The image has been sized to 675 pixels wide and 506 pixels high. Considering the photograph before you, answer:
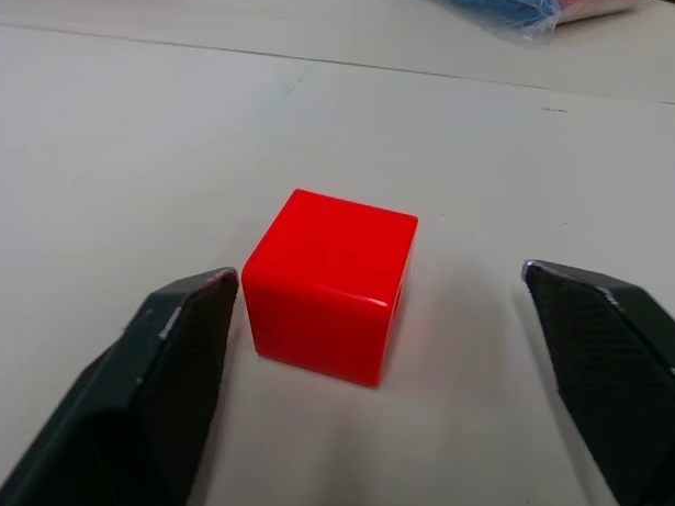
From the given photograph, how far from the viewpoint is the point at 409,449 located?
0.088 metres

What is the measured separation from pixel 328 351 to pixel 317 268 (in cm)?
1.9

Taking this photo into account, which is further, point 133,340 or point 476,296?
point 476,296

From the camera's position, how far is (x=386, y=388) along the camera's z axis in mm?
97

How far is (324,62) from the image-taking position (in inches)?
8.46

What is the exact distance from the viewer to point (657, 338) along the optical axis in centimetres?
6.2

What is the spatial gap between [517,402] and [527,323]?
22mm

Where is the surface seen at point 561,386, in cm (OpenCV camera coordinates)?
(4.3, 2.6, 8.2)

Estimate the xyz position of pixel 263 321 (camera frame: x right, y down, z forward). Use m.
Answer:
(-0.016, 0.014, 0.091)

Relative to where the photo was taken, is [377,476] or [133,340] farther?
[377,476]

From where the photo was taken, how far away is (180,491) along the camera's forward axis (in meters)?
0.068

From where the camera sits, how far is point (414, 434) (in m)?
0.090

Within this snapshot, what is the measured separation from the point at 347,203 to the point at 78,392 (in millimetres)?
62

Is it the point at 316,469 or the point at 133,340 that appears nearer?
the point at 133,340

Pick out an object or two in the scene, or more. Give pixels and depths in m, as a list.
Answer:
- red block (332, 285): 0.083 m

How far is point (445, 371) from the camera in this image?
0.100 metres

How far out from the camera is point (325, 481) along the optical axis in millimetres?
83

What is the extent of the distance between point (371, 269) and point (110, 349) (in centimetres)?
4.8
